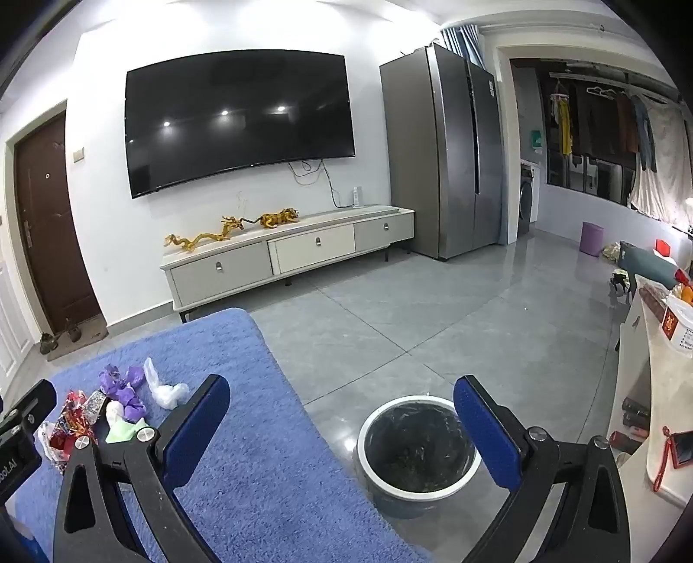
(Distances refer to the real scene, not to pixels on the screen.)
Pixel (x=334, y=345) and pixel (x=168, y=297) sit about 1.202 m from each other.
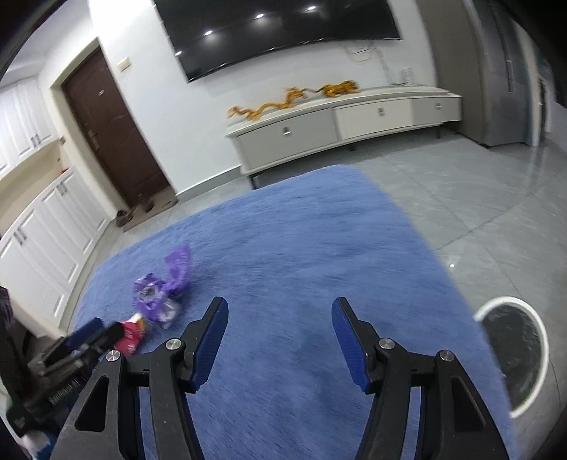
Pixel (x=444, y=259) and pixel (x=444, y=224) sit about 0.199 m from each other.
